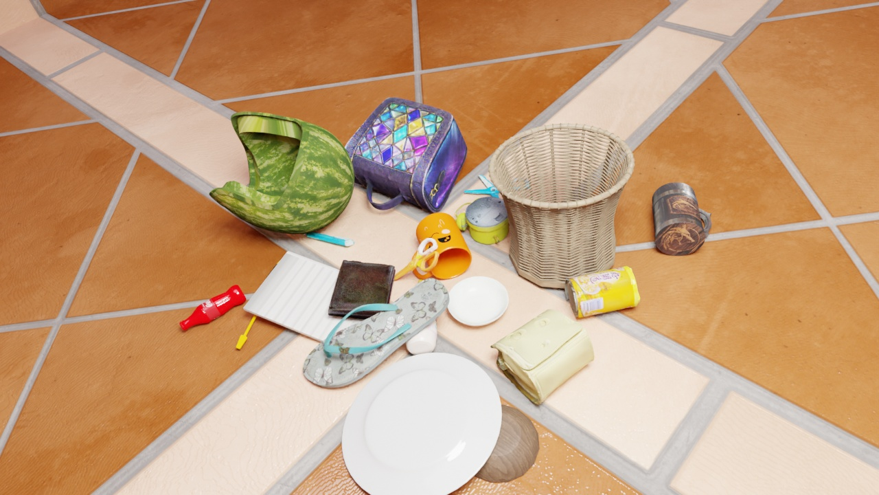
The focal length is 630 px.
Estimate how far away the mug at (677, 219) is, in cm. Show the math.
Edge pixels: (681, 182), (681, 255)
Actual size ≈ 12.8 cm
Apparent size = 255 - 182 = 73 px
Depth = focal length * actual size / apparent size = 630 * 12.8 / 73 = 110.5 cm
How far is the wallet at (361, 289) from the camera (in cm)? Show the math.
Edge pixels: (333, 289), (391, 289)
Actual size ≈ 10.1 cm
Apparent size = 391 - 333 = 58 px
Depth = focal length * actual size / apparent size = 630 * 10.1 / 58 = 109.7 cm
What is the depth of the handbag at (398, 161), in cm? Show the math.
Edge pixels: (345, 148), (466, 148)
Actual size ≈ 24.5 cm
Apparent size = 466 - 345 = 121 px
Depth = focal length * actual size / apparent size = 630 * 24.5 / 121 = 127.6 cm
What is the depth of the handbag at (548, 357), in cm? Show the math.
Edge pixels: (511, 381), (580, 324)
Actual size ≈ 13.5 cm
Apparent size = sqrt((580 - 511)^2 + (381 - 324)^2) = 89 px
Depth = focal length * actual size / apparent size = 630 * 13.5 / 89 = 95.6 cm
